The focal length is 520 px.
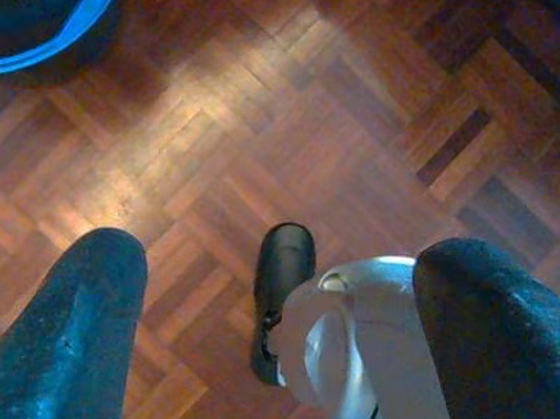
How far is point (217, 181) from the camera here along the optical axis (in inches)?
25.26

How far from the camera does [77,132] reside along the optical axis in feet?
2.042

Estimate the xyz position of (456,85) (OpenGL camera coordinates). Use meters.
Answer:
(0.224, 0.158, -0.681)

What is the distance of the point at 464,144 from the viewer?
67.8cm

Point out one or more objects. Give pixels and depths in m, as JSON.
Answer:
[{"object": "parquet floor", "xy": [215, 118], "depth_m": 0.644}]

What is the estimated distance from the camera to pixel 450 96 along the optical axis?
0.679 m

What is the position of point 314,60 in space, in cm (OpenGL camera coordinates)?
(4.1, 18.7, -66.1)

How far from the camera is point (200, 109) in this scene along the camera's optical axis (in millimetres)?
642

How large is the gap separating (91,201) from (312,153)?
0.281m

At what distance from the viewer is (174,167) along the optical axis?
0.636 meters

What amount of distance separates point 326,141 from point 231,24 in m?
0.188

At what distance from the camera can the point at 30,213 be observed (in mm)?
612

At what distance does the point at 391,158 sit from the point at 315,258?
15.9 cm

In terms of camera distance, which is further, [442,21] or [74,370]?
[442,21]

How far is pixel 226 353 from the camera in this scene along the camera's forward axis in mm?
632

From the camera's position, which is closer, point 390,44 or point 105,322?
point 105,322

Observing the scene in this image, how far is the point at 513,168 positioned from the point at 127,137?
1.612 feet
